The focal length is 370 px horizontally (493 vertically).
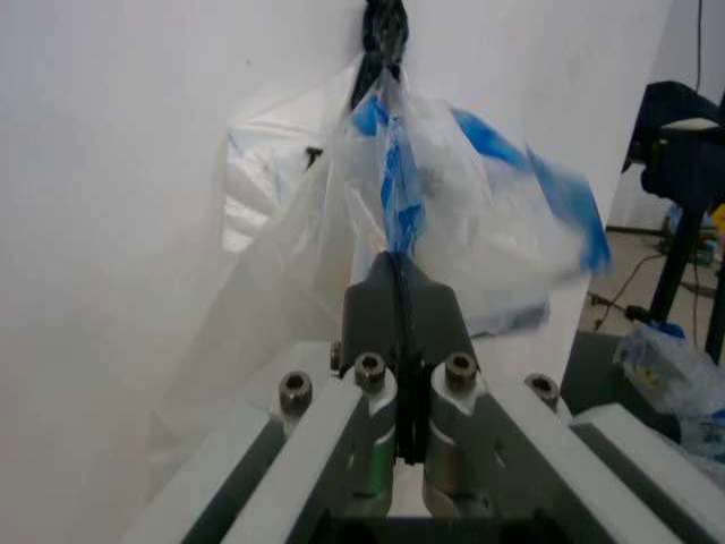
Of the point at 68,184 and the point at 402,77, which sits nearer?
the point at 68,184

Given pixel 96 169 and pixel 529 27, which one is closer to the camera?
pixel 96 169

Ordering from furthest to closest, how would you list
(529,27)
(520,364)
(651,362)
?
(651,362) > (520,364) > (529,27)

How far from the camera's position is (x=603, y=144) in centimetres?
59.3

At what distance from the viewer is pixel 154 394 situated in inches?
14.32

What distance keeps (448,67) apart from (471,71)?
36mm

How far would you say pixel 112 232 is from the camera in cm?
31.3

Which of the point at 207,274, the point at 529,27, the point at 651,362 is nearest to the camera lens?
the point at 207,274

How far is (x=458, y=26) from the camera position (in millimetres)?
415

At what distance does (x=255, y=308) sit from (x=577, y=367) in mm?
1147

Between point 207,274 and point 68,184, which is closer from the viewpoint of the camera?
point 68,184

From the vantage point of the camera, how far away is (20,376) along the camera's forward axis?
1.017ft

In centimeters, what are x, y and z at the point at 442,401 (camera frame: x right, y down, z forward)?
(1.8, 2.2, 8.3)

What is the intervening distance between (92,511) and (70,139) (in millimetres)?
275

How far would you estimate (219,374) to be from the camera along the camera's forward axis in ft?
1.223

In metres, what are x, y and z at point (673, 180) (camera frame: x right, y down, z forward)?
(0.806, -0.181, 0.933)

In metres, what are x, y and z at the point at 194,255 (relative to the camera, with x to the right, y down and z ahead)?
(-0.158, -0.013, 0.348)

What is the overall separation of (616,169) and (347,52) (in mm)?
530

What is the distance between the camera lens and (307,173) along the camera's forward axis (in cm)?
34.6

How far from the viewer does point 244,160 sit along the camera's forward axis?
12.96 inches

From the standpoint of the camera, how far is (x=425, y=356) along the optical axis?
9.3cm

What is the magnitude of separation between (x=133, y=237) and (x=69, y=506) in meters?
0.215

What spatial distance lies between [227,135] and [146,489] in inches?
11.45
